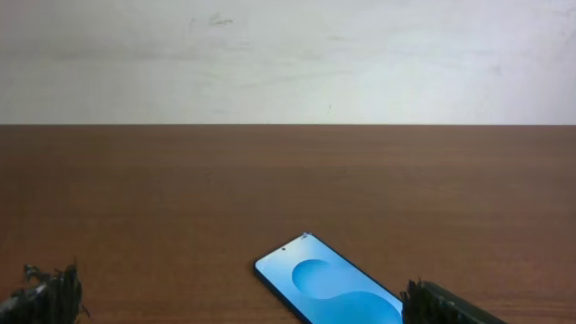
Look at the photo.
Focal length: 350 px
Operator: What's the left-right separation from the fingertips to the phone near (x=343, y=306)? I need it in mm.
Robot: 79 millimeters right or so.
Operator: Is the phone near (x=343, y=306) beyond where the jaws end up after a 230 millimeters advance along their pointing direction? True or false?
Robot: false
